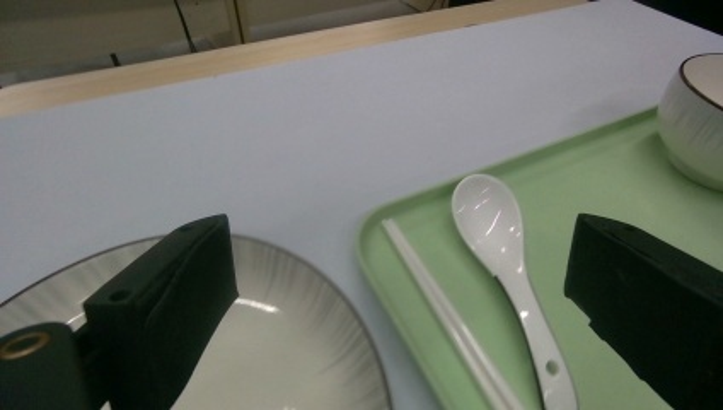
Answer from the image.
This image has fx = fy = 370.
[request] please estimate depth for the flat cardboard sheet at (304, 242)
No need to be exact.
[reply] not in the image
